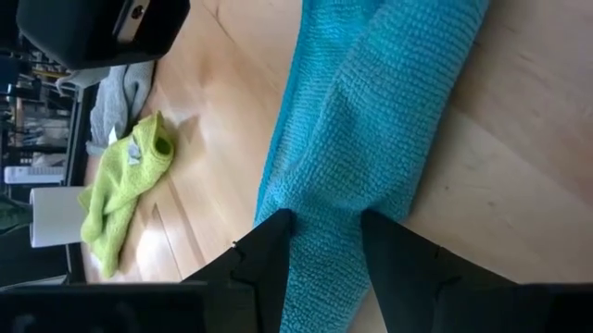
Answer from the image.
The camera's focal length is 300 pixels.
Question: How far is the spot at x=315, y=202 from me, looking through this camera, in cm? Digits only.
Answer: 10.6

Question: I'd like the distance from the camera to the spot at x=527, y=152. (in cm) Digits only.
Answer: 8.1

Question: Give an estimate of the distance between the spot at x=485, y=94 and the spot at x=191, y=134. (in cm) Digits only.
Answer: 19.8

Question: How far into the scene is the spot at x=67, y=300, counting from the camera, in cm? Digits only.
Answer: 3.5

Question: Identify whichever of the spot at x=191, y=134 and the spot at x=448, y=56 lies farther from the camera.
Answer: spot at x=191, y=134

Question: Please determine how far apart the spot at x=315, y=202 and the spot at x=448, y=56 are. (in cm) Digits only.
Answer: 6.1

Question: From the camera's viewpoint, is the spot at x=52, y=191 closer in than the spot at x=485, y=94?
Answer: no

